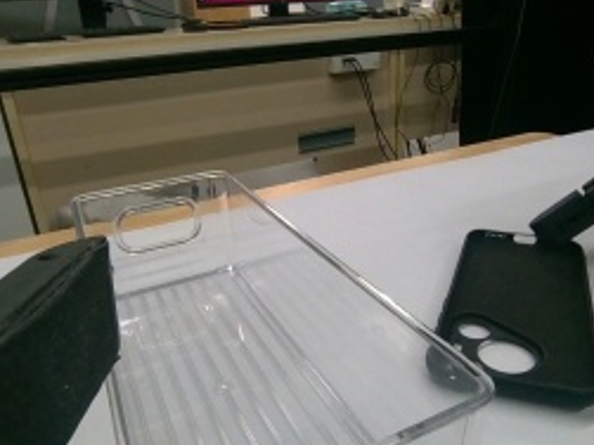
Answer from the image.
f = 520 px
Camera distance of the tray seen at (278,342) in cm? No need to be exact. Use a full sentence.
The depth of the tray seen at (278,342) is 29 centimetres.
